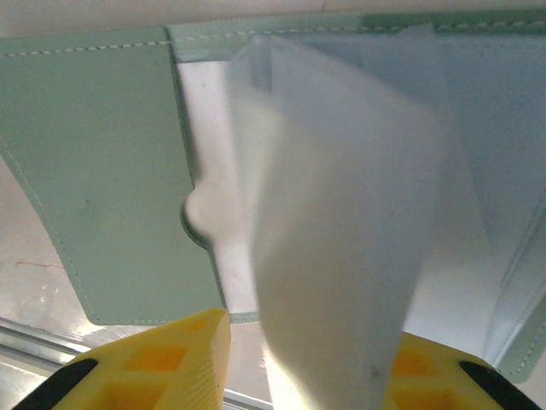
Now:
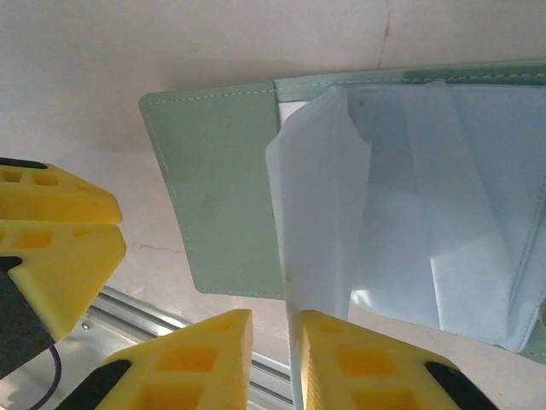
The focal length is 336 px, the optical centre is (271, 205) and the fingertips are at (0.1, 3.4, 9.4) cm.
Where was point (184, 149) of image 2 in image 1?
[43, 133]
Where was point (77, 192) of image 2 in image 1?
out of view
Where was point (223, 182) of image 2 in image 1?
[107, 179]
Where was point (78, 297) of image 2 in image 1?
out of view
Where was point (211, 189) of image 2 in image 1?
[90, 191]
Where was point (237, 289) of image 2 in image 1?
[144, 317]
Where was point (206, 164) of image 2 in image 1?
[80, 154]
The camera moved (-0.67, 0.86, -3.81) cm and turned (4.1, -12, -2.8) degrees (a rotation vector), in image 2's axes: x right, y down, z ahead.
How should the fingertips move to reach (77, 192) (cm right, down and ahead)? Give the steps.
Same point in image 1: out of view, so can't triangulate
Depth ≈ 14.0 cm
Right of the camera = (x - centre x) * depth / focal length = (77 - 271) * 14.0 / 336 = -8.1 cm
Down from the camera = (y - centre y) * depth / focal length = (192 - 205) * 14.0 / 336 = -0.5 cm
From the fingertips = (right, down, depth) - fingertips = (-8.1, -0.5, 14.0) - (0.1, 3.4, 9.4) = (-8.2, -3.9, 4.6) cm
Between the fingers? no
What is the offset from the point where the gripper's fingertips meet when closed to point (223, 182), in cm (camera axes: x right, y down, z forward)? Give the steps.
Same point in image 1: (107, 179)
Lens distortion: small
With the camera's turn undone = (107, 179) rotated by (-4.1, 12, 2.8) degrees = (188, 198)
Disparity in x = 188 - 223 = -35 px
Pixels from centre = 188 - 271 = -83 px
Depth = (focal length * move right - pixels from centre * move ahead) / disparity = (336 * (-0.67) - (-83) * (-3.81)) / (-35) = (-225.12 - 316.23) / (-35) = -541.35 / (-35) = 15.5 cm
Right of the camera = (x - centre x) * depth / focal length = (223 - 271) * 15.5 / 336 = -2.2 cm
Down from the camera = (y - centre y) * depth / focal length = (182 - 205) * 15.5 / 336 = -1.1 cm
From the fingertips = (right, down, depth) - fingertips = (-2.2, -1.1, 15.5) - (0.1, 3.4, 9.4) = (-2.3, -4.5, 6.1) cm
Between the fingers? no
